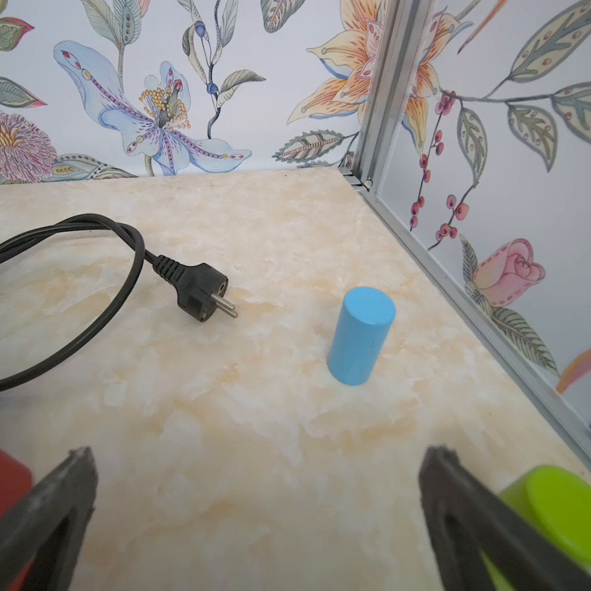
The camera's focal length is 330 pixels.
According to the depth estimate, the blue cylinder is 0.189 metres from the camera.
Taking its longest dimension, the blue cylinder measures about 0.061 metres.
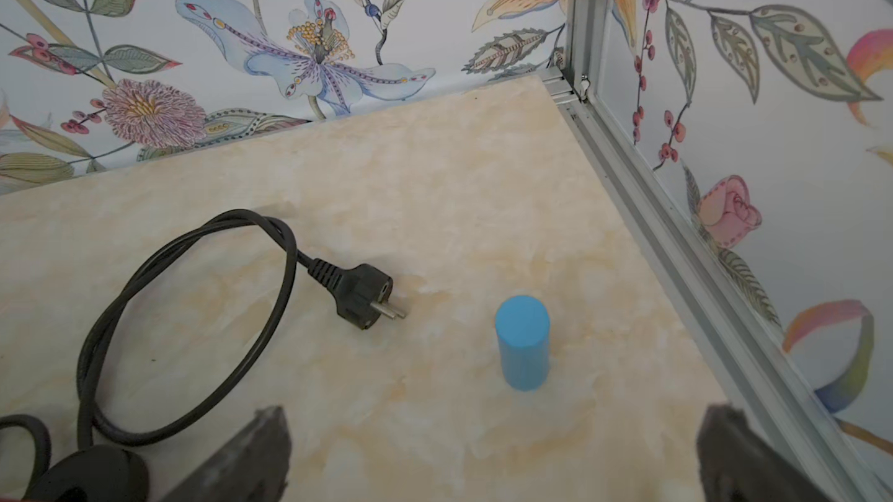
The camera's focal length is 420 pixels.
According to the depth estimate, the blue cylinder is 0.225 metres from the camera.
